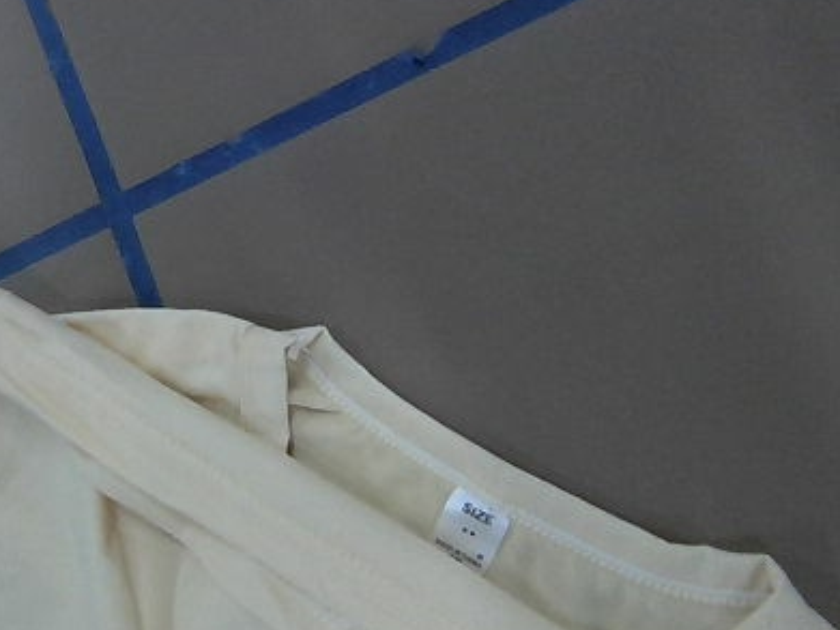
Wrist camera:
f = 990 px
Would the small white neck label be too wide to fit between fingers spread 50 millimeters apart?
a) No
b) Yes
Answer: a) No
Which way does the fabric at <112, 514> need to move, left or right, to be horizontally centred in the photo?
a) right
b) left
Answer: a) right
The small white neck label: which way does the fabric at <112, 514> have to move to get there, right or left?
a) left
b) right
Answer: b) right
